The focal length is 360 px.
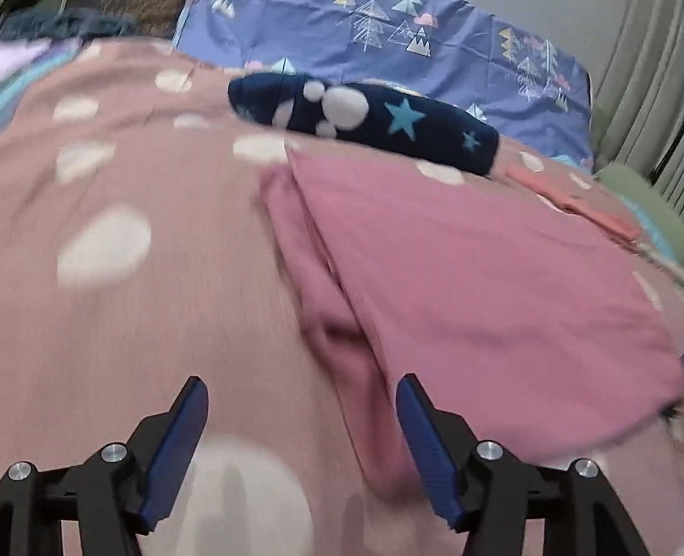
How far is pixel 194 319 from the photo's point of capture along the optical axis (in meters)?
0.170

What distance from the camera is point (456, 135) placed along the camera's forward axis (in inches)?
16.88

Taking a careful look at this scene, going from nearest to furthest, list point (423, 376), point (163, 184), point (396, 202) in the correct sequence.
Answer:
point (423, 376)
point (163, 184)
point (396, 202)

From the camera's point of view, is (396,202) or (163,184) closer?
(163,184)

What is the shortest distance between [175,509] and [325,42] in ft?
3.537

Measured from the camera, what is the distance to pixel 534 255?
0.308 metres

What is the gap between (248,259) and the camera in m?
0.211

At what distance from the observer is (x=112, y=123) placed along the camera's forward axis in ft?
1.144

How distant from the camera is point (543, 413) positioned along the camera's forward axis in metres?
0.182

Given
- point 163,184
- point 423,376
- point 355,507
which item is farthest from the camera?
point 163,184

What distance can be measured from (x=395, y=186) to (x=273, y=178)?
11.2 cm

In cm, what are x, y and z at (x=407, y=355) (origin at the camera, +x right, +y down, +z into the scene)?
(3.5, 4.1, 18.5)

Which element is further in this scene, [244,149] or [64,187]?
[244,149]

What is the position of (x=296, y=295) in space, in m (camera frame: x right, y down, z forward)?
(-0.026, 0.010, 0.199)

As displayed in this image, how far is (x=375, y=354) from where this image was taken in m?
0.175

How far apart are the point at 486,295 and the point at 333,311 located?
0.127 metres

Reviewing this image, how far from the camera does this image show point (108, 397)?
12.7 centimetres

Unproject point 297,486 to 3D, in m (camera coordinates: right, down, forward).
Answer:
(-0.016, 0.084, 0.126)

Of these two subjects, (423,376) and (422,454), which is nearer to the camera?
(422,454)

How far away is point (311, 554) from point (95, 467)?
9.1 cm

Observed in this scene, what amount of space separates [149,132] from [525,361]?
0.425 m

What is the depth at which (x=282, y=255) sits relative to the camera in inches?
8.63

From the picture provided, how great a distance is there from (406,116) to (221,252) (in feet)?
1.085
